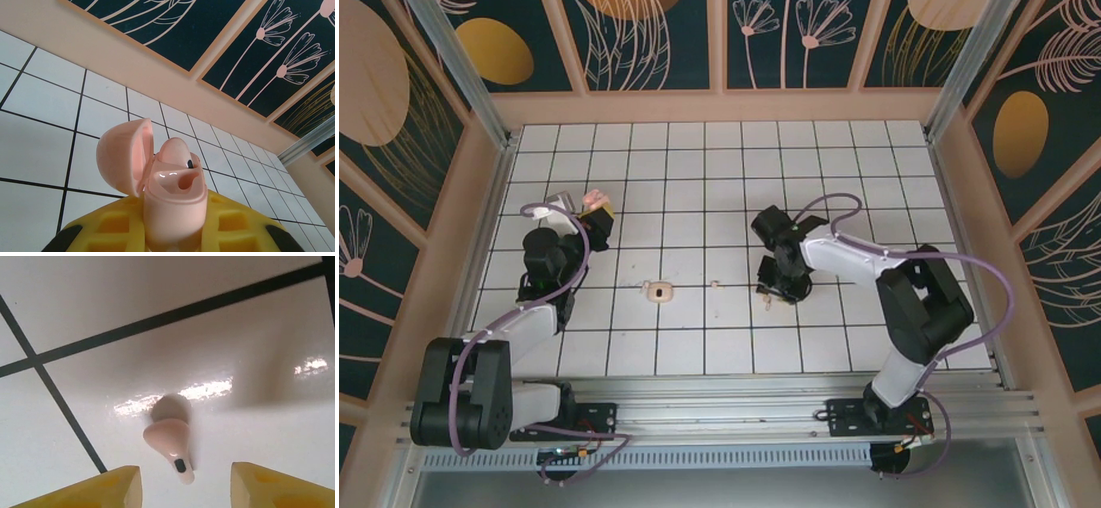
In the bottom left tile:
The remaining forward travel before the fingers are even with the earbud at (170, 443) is 1.9 centimetres.
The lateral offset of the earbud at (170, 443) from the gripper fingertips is 0.5 centimetres left.
